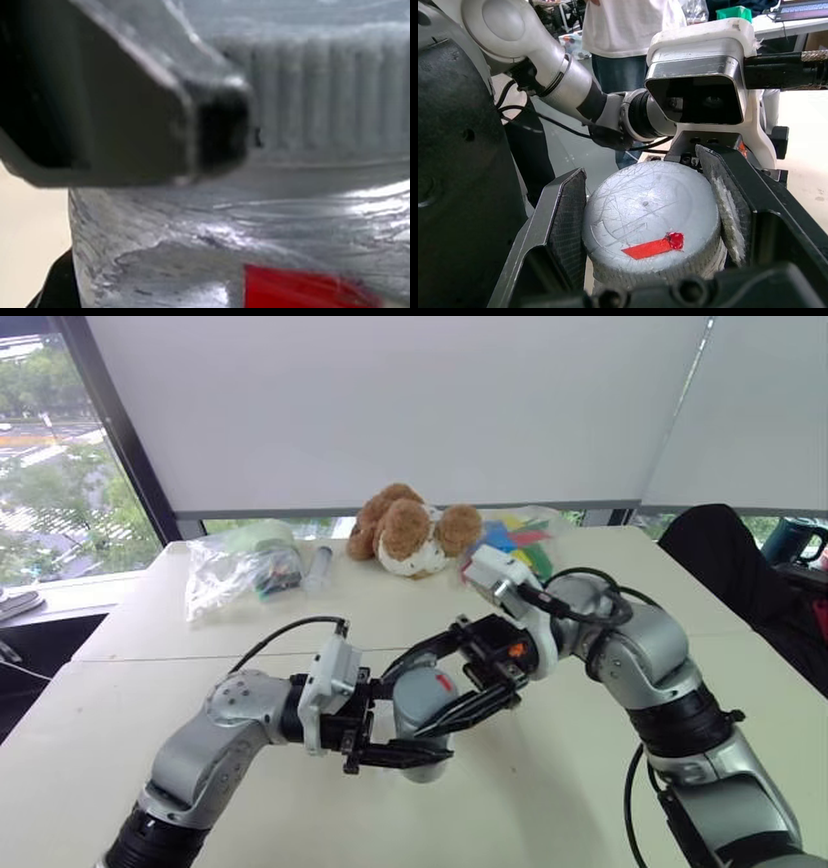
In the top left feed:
- What distance is the surface at x=95, y=218 from the camera at (centimeters)? Just the number.
= 6.0
- depth of the surface at x=400, y=246
[centimeters] Just the number.
= 5.4
- For this image, determine the depth of the surface at x=212, y=228. [centimeters] Just the number.
= 5.5
